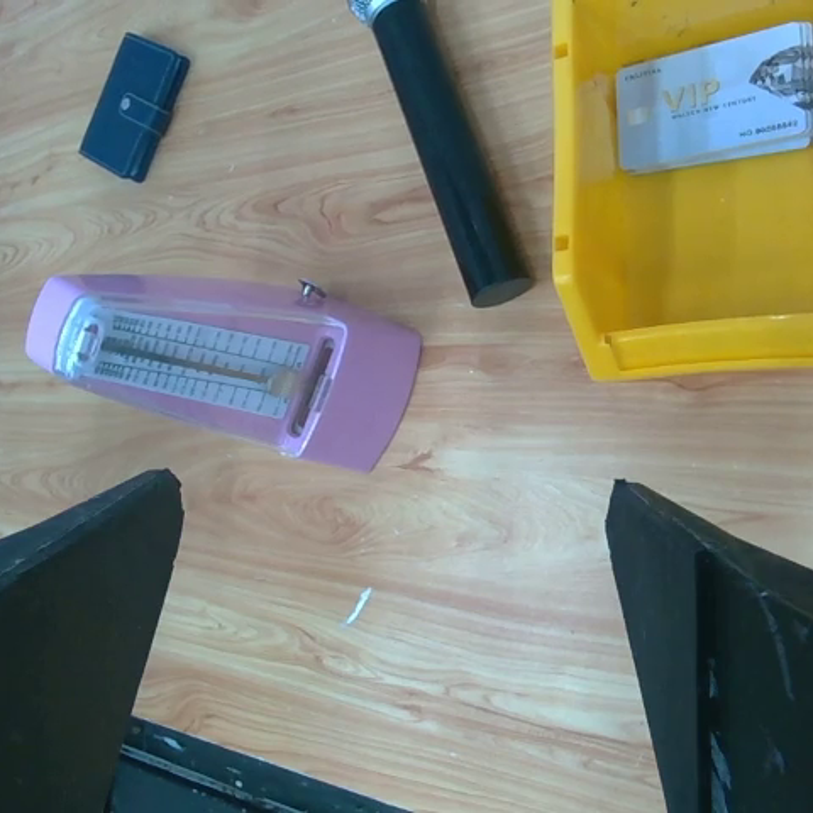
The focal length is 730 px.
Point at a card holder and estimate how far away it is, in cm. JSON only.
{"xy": [129, 122], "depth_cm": 56.2}
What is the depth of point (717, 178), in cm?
35.9
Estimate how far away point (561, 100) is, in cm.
32.2
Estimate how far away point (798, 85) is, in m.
0.330
